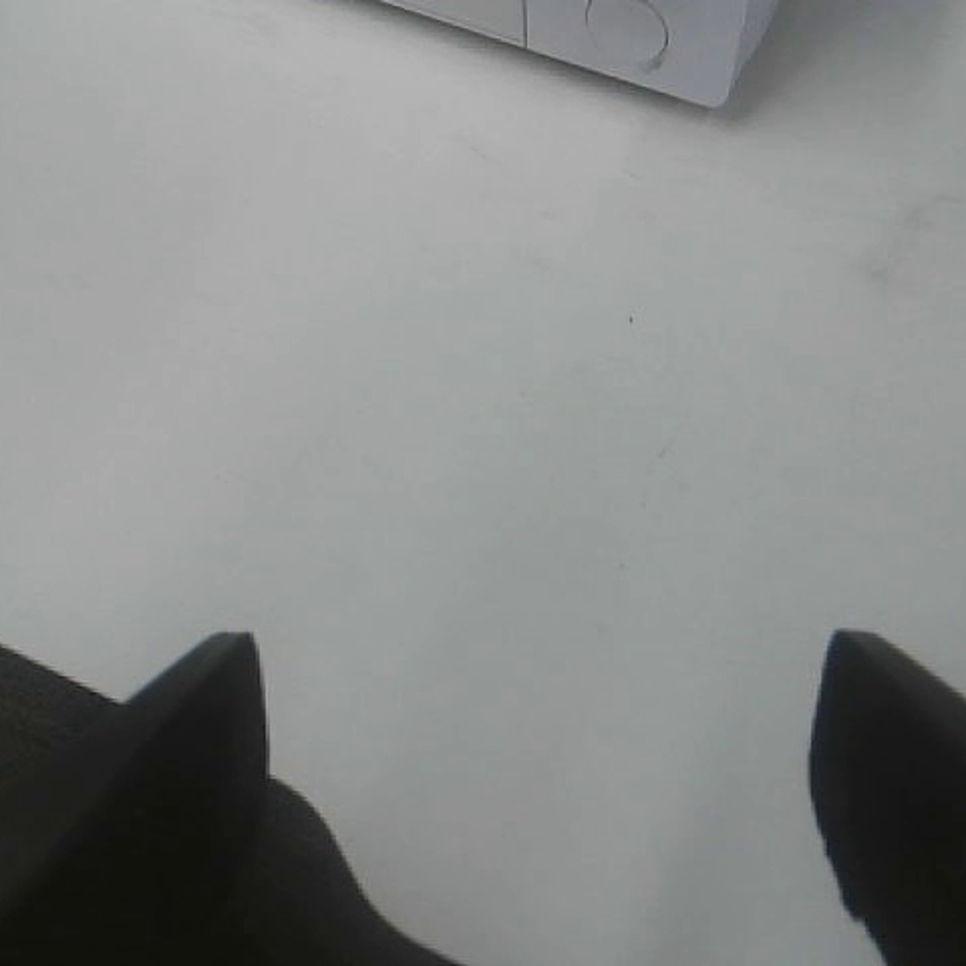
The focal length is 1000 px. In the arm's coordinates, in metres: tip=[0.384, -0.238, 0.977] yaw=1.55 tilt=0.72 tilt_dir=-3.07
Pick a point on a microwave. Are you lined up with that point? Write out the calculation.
Microwave: at (683, 49)
Going straight down, the gripper lands at: (568, 773)
Gap right in the picture ≈ 0.050 m
Gap up in the picture ≈ 0.282 m
Picture right, in the arm's axes = (cos(yaw), sin(yaw)) = (cos(1.55), sin(1.55)) = (0.021, 1.000)
Picture up, in the arm's axes = (-sin(yaw), cos(yaw)) = (-1.000, 0.021)
Move = gap right × picture right + gap up × picture up = 0.050 × (0.021, 1.000) + 0.282 × (-1.000, 0.021) = (-0.281, 0.056) m
Goal = tip + move = (0.384, -0.238) + (-0.281, 0.056) = (0.103, -0.182) m
Length of the move = √((-0.281)² + 0.056²) = 0.287 m
Lined up (within 0.02 m)? 0.287 ≥ 0.02, so no
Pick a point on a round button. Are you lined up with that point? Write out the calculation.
Round button: at (638, 39)
Going straight down, the gripper lands at: (568, 773)
Gap right in the picture ≈ 0.032 m
Gap up in the picture ≈ 0.290 m
Picture right, in the arm's axes = (cos(yaw), sin(yaw)) = (cos(1.55), sin(1.55)) = (0.021, 1.000)
Picture up, in the arm's axes = (-sin(yaw), cos(yaw)) = (-1.000, 0.021)
Move = gap right × picture right + gap up × picture up = 0.032 × (0.021, 1.000) + 0.290 × (-1.000, 0.021) = (-0.289, 0.038) m
Goal = tip + move = (0.384, -0.238) + (-0.289, 0.038) = (0.095, -0.200) m
Length of the move = √((-0.289)² + 0.038²) = 0.291 m
Lined up (within 0.02 m)? 0.291 ≥ 0.02, so no
